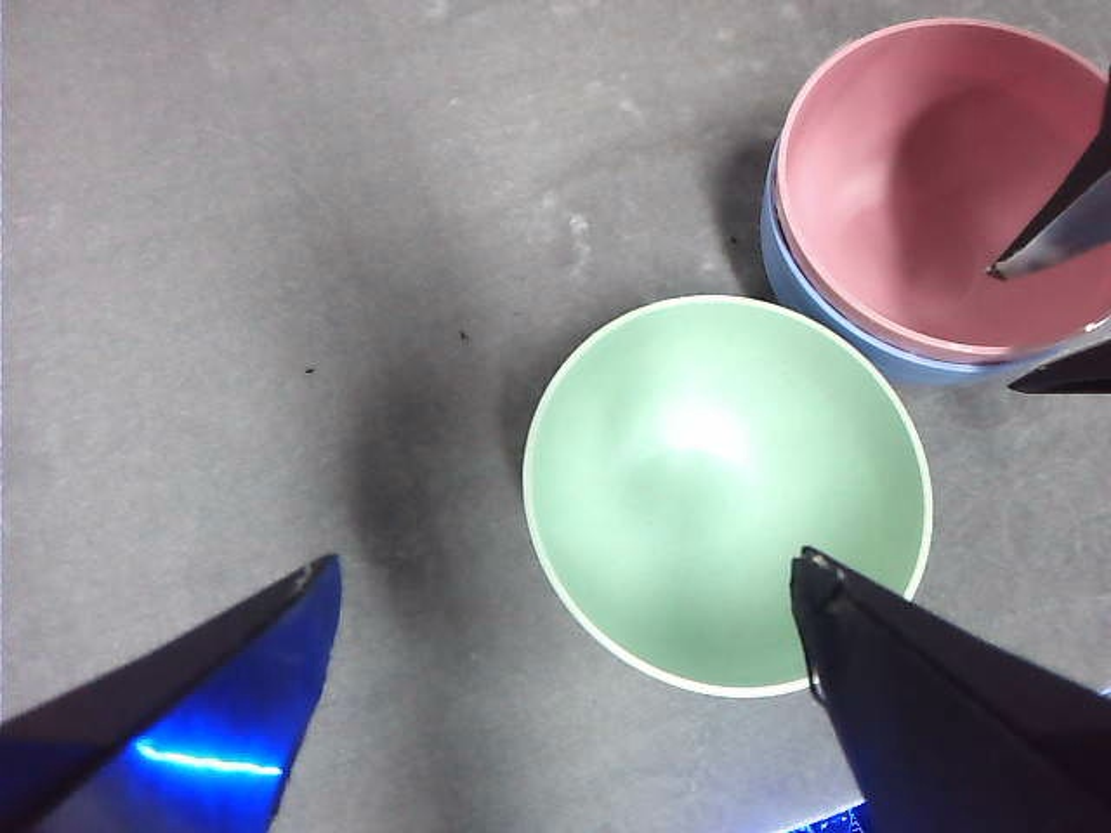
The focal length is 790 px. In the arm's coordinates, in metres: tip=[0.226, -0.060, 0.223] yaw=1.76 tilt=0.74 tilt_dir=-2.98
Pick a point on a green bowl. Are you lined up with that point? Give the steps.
Green bowl: pixel (728, 491)
Going straight down, the gripper lands at: (560, 674)
Offset right in the picture: about 0.077 m
Offset up in the picture: about 0.078 m
Picture right, in the arm's axes = (cos(yaw), sin(yaw)) = (cos(1.76), sin(1.76)) = (-0.188, 0.982)
Picture up, in the arm's axes = (-sin(yaw), cos(yaw)) = (-0.982, -0.188)
Move = offset right * picture right + offset up * picture up = 0.077 * (-0.188, 0.982) + 0.078 * (-0.982, -0.188) = (-0.091, 0.061) m
New position = tip + move = (0.226, -0.060) + (-0.091, 0.061) = (0.135, 0.001) m
Length of the move = sqrt((-0.091)^2 + 0.061^2) = 0.110 m
Lined up (within 0.02 m)? 0.110 >= 0.02, so no
